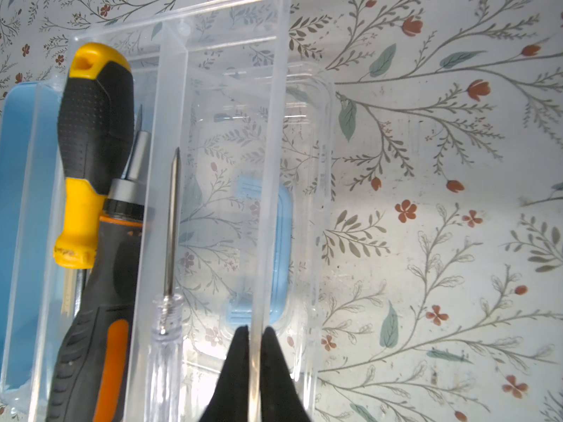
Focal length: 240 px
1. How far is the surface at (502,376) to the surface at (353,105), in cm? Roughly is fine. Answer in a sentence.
I get 23 cm.
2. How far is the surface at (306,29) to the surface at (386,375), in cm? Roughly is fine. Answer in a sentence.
I get 30 cm.
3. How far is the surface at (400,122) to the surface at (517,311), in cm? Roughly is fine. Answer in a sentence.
I get 16 cm.
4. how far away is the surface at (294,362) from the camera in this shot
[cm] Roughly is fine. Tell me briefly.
Approximately 22 cm.
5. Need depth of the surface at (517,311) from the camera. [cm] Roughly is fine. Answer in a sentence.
The surface at (517,311) sits about 20 cm away.
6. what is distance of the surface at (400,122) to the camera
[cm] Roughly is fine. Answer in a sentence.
The depth is 21 cm.
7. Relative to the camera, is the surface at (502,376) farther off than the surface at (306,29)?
No
